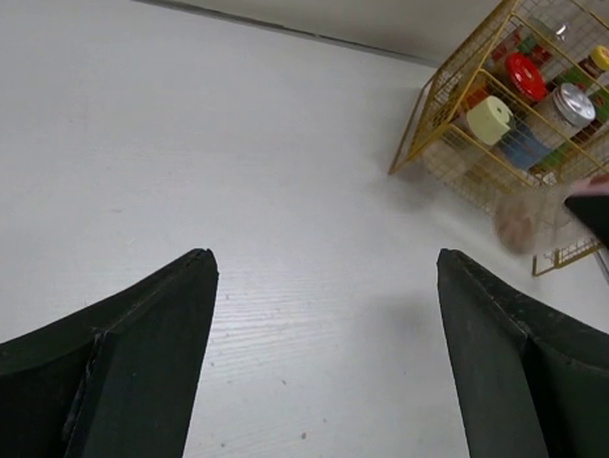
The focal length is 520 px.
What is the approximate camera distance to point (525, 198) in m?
0.452

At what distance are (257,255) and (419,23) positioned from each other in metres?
0.490

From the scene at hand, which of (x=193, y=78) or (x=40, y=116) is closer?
(x=40, y=116)

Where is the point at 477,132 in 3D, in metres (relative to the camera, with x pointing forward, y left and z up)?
(0.564, -0.196, 0.109)

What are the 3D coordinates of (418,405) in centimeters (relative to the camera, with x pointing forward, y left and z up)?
(50.9, -11.3, -17.4)

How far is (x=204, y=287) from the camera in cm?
14.0

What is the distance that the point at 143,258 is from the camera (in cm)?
45.5

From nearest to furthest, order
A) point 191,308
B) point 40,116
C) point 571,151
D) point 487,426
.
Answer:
1. point 487,426
2. point 191,308
3. point 40,116
4. point 571,151

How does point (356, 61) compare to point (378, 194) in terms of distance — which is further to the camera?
point (356, 61)

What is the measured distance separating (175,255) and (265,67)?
0.286 metres

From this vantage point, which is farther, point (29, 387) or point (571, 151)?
point (571, 151)

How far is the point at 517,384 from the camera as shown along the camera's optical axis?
0.079 metres

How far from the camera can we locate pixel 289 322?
48.8cm

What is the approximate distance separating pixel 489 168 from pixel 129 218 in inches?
17.56

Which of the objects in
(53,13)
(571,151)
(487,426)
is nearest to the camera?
(487,426)

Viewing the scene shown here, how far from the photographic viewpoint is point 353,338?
20.11 inches

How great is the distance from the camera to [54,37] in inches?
20.48

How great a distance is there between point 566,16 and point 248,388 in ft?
1.775

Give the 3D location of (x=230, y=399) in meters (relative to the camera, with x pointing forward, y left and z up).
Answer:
(0.432, 0.060, -0.138)

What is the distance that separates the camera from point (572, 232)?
1.375ft

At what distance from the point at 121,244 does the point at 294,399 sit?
19.9 cm

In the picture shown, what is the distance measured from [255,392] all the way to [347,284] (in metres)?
0.150

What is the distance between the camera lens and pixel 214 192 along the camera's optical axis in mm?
517
